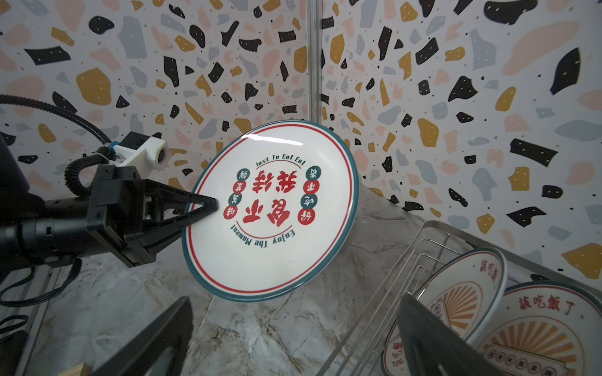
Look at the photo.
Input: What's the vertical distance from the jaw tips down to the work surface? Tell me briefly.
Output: To bring its tips level with the work surface, the hand must descend 25.9 centimeters.
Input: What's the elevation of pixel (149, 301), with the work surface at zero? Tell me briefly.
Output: Measured up from the work surface, pixel (149, 301) is at 0.0 centimeters.
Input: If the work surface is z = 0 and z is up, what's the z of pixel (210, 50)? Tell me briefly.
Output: Measured up from the work surface, pixel (210, 50) is at 34.4 centimeters.
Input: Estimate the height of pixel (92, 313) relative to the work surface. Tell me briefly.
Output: Measured up from the work surface, pixel (92, 313) is at 0.0 centimeters.
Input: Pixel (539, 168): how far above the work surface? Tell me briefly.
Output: Pixel (539, 168) is 17.5 centimeters above the work surface.
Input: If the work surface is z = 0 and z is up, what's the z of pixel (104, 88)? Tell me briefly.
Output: Relative to the work surface, the height of pixel (104, 88) is 29.6 centimeters.
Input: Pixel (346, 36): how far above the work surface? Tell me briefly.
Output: Pixel (346, 36) is 35.3 centimeters above the work surface.
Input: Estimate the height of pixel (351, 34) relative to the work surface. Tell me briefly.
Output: Measured up from the work surface, pixel (351, 34) is at 35.7 centimeters.
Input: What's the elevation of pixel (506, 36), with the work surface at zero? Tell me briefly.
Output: Pixel (506, 36) is 34.0 centimeters above the work surface.
